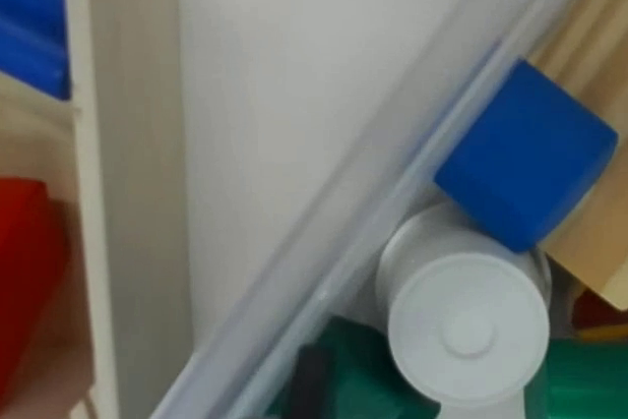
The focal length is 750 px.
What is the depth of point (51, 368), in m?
0.201
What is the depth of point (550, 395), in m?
0.200
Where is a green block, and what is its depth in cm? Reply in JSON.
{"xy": [620, 394], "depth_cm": 19.8}
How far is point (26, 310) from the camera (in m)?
0.195
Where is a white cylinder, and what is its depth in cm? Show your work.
Location: (462, 292)
Opposite edges: (417, 389), (498, 242)
Size in the image = √((498 − 417)² + (389 − 242)²) = 168 px
Real size ≈ 4.0 cm
Distance = focal length × real size ÷ size in the image = 750 × 4.0 ÷ 168 = 17.9 cm
